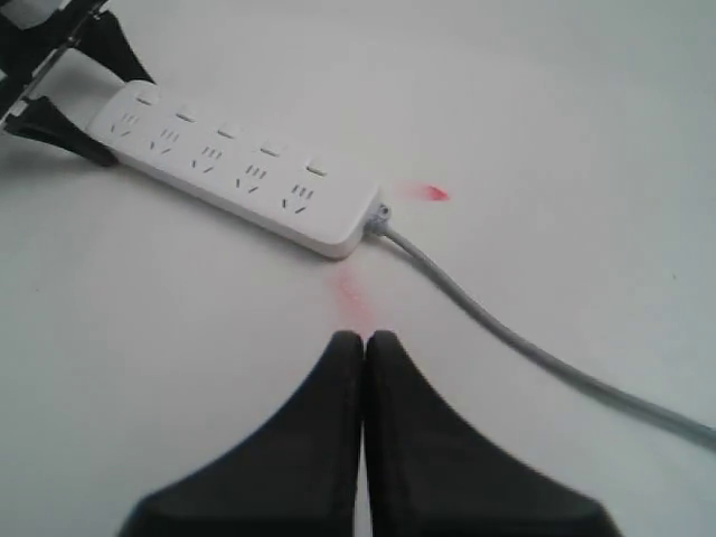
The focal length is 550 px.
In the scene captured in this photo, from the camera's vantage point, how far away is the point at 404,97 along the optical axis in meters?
0.490

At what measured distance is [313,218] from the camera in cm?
39.9

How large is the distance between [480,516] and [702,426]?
0.361 meters

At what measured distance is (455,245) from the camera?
1.360 ft

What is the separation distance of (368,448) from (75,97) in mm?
524

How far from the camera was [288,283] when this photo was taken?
1.345ft

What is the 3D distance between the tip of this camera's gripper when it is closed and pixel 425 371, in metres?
0.260

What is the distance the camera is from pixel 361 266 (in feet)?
1.351

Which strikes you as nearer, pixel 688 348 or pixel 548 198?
pixel 688 348

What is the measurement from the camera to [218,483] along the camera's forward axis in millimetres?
60

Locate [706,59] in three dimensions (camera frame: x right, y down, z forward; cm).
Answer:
(30.2, -15.9, 48.0)

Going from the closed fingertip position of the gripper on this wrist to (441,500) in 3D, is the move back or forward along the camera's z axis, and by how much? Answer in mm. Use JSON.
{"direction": "back", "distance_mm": 64}

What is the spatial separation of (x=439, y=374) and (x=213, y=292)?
17.6 cm

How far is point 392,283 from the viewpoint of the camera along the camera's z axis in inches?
15.88

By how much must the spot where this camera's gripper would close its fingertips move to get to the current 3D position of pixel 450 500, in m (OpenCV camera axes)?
(0.008, -0.008, -0.064)

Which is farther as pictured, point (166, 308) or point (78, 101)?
point (78, 101)

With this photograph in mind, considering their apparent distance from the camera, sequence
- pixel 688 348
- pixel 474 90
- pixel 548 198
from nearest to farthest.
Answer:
pixel 688 348 → pixel 548 198 → pixel 474 90

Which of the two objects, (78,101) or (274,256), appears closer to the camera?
(274,256)

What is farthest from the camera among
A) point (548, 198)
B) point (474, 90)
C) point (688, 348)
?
point (474, 90)

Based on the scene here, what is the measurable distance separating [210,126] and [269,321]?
0.170m

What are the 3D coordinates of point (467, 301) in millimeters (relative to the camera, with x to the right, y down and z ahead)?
(78, 41, 390)

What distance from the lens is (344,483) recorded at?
0.061 m

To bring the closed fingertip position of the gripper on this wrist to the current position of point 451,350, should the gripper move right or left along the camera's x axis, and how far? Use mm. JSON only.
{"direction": "right", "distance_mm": 63}

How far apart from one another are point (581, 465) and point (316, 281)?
21.0 cm

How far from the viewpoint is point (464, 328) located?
38.3 centimetres

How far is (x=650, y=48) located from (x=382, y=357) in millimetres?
504

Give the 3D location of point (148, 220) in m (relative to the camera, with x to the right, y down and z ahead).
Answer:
(-0.169, -0.018, 0.450)
